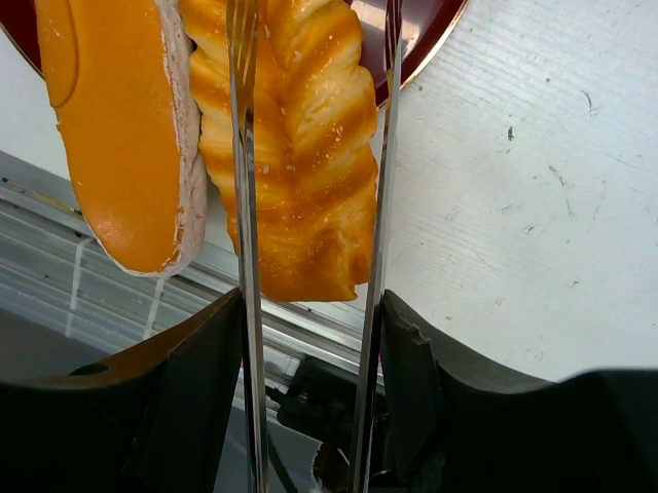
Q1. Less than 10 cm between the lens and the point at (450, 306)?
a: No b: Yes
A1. a: No

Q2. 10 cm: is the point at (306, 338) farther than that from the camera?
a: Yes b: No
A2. a: Yes

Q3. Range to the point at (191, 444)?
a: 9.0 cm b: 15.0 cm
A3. a: 9.0 cm

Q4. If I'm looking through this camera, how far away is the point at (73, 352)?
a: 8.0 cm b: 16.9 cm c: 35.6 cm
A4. c: 35.6 cm

